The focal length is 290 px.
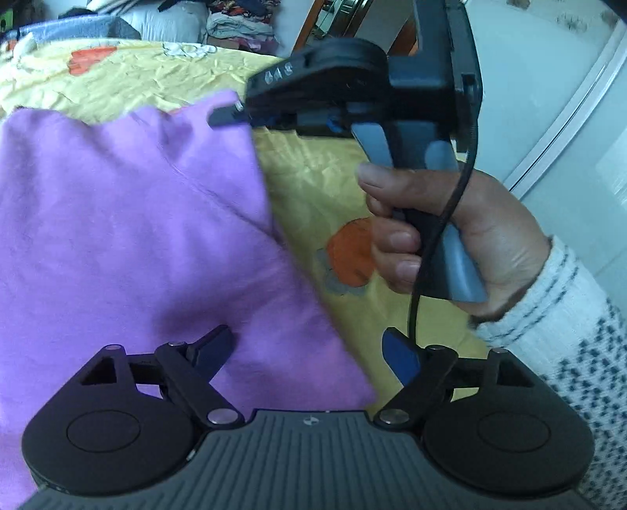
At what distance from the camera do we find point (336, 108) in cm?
15.8

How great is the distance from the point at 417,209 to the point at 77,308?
0.590 ft

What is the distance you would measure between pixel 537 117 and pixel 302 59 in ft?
2.713

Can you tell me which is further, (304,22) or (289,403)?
(304,22)

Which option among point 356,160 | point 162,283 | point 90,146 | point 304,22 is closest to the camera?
point 162,283

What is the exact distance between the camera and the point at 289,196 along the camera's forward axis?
0.243 meters

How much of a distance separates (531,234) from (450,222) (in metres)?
0.048

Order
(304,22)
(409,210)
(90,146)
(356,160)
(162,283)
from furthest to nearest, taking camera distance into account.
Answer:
(304,22)
(356,160)
(90,146)
(409,210)
(162,283)

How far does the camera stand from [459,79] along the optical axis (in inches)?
3.90

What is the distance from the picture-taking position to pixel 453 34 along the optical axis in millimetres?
93

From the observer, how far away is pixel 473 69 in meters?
0.093

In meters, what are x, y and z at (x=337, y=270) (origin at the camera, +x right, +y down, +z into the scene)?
(0.021, 0.006, 0.214)

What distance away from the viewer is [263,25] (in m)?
1.352

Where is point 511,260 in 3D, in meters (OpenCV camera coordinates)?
(0.106, -0.001, 0.127)

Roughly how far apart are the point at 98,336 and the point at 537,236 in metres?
0.224

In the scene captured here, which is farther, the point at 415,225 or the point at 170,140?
the point at 170,140

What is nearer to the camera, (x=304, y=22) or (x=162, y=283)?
(x=162, y=283)

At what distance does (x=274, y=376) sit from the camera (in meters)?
0.146

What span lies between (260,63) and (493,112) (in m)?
0.759

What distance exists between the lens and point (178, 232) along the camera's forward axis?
0.155 metres

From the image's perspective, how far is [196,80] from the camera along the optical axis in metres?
0.322

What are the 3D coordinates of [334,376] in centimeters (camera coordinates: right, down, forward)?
(1.4, 6.3, 15.4)

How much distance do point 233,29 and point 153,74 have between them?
1.534m
